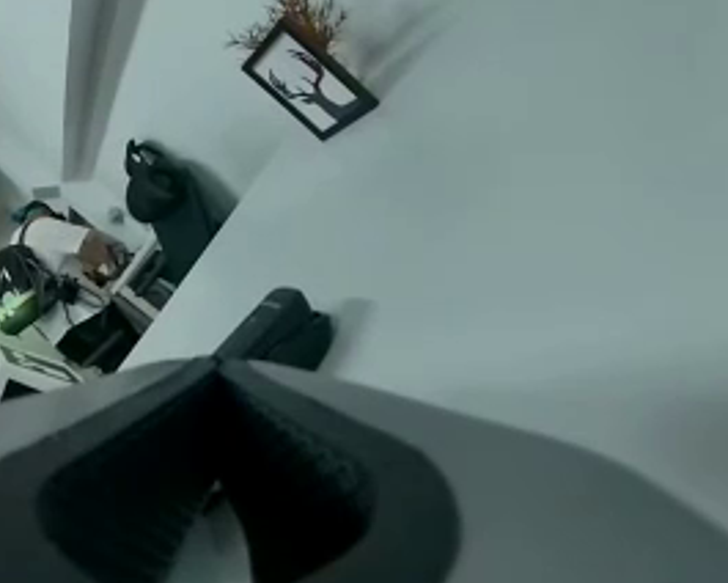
Q1. How much distance separates the camera from the spot at pixel [523, 17]? Answer in millimetres. Return JSON.
A1. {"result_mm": 384}

Q2. How much distance separates the camera from the spot at pixel [75, 185]? Answer in millimetres. Return JSON.
A2. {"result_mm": 2298}

Q3. How much distance separates the camera from the spot at pixel [245, 127]? Answer in millimetres. Return JSON.
A3. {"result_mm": 1198}

Q4. How much distance separates the camera from the spot at pixel [155, 290]? Answer in millimetres. Return JSON.
A4. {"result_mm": 1900}

Q5. How much distance separates the camera from the spot at pixel [278, 127]? Answer in millimetres. Return JSON.
A5. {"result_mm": 1145}

Q6. How much distance separates the camera from the spot at pixel [350, 75]? Answer in millimetres. Return JSON.
A6. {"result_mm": 570}

Q7. For this image, determine the depth of the spot at pixel [105, 160]. Answer in millimetres. Return JSON.
A7. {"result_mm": 1923}

